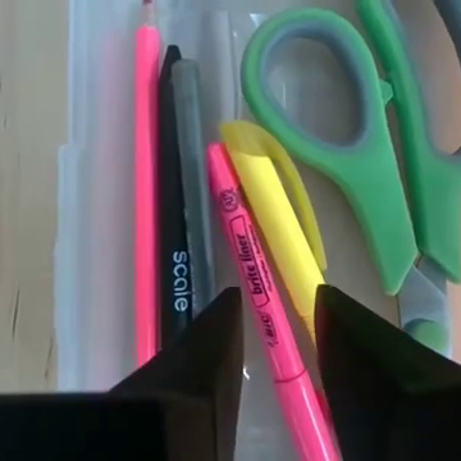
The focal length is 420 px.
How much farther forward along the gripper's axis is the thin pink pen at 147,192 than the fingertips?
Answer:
I'd say 2.9 cm.
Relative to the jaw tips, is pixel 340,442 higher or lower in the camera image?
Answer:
In the camera image, pixel 340,442 appears lower than the jaw tips.
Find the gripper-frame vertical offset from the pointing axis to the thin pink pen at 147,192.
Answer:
It's 2.2 cm up.
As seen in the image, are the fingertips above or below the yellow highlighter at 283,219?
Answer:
In the image, the fingertips are below the yellow highlighter at 283,219.
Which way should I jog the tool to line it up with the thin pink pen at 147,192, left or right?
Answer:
That's left.
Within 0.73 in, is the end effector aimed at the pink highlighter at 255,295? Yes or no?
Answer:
Yes
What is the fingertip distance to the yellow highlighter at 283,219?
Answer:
2.7 cm, roughly.
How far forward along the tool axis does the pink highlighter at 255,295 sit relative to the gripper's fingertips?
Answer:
It's 1.6 cm.
